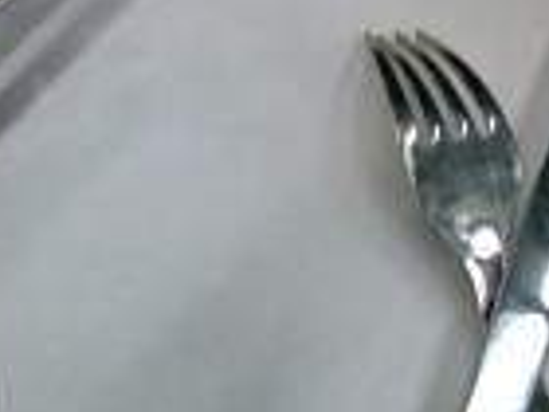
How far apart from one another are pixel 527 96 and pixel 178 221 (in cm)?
9.1

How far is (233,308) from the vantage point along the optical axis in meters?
0.181

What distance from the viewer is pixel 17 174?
0.189m

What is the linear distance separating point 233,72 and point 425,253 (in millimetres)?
62

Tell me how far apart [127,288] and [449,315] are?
70mm

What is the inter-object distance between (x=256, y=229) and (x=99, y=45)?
0.196 ft

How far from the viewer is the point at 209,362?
176 mm

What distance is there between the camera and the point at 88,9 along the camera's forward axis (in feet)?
0.685

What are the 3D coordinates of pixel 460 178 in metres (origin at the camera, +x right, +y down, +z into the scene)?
(0.039, -0.005, 0.183)

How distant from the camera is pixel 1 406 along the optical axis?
6.57 inches

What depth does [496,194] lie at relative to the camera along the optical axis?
7.26 inches

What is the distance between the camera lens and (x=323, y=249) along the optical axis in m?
0.190

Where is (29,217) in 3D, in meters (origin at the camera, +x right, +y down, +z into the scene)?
(-0.054, 0.003, 0.185)

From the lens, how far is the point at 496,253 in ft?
0.609

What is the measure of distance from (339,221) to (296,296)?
0.068 ft

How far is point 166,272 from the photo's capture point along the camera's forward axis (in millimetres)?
183

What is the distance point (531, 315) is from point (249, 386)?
2.37 inches

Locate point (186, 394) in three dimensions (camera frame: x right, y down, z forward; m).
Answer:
(-0.018, 0.039, 0.172)
